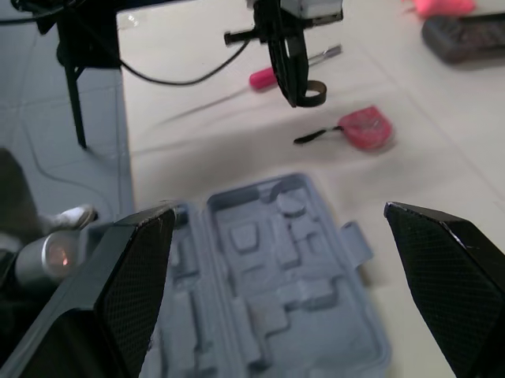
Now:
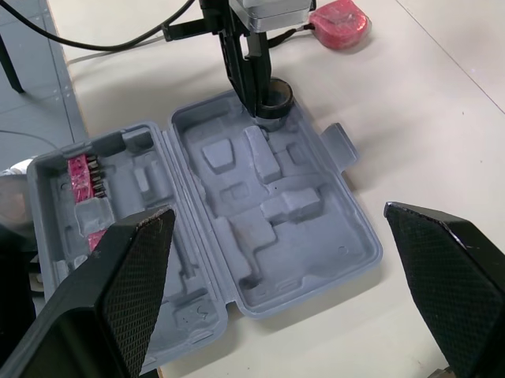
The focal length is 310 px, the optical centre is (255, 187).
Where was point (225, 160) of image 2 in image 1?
[249, 242]
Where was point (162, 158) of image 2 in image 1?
[194, 236]
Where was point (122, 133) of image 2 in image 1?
hidden
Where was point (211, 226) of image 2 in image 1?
[229, 305]
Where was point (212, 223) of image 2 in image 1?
[231, 302]
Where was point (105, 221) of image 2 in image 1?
hidden
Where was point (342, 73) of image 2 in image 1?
[365, 171]
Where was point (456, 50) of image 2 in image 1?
[476, 158]
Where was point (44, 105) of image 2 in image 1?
[101, 161]
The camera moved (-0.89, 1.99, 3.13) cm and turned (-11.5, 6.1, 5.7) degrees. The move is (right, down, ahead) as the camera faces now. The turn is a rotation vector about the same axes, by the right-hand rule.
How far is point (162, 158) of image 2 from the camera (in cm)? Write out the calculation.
Match in image 1: (194, 236)
Lens distortion: small
Corrected for the turn = (194, 236) rotated by (11.5, -6.1, -5.7) degrees = (162, 181)
Disparity in y = 181 - 158 = 23 px
Pixels from centre = 181 - 187 = -6 px
Depth = (focal length × move down - pixels from centre × move ahead) / disparity = (310 × 1.99 - (-6) × 3.13) / 23 = (616.9 - (-18.78)) / 23 = 635.68 / 23 = 27.6 cm
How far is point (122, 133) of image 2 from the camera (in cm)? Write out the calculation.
Match in image 1: hidden, so can't triangulate
Depth ≈ 28.1 cm
